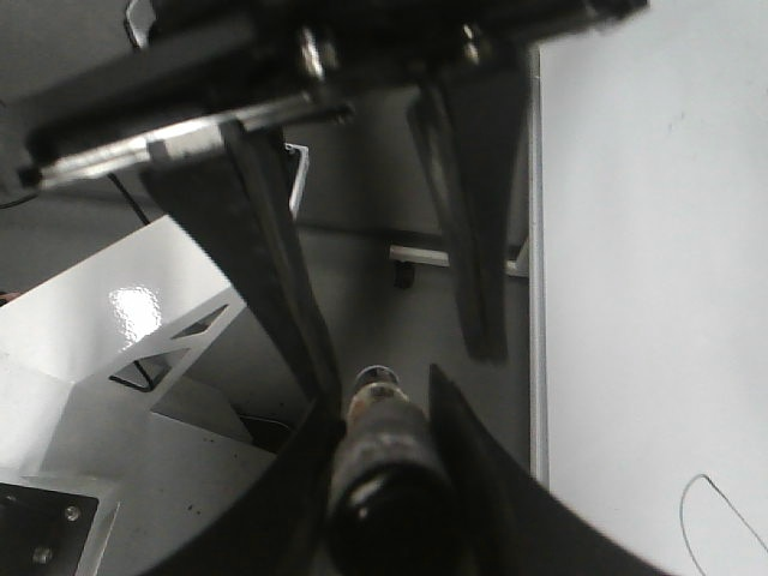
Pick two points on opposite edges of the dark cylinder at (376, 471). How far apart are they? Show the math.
True span: about 1.6 cm
Opposite edges: (331, 471), (447, 471)
Apparent span = 447 - 331 = 116 px
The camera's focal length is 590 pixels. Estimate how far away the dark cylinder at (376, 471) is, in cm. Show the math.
Distance from the camera = focal length * true span / apparent span = 590 * 1.6 / 116 = 8.1 cm
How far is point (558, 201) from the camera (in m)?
0.60
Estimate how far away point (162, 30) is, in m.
0.13
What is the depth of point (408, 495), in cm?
7.8
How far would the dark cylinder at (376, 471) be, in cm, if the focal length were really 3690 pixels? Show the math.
Distance from the camera = focal length * true span / apparent span = 3690 * 1.6 / 116 = 50.9 cm
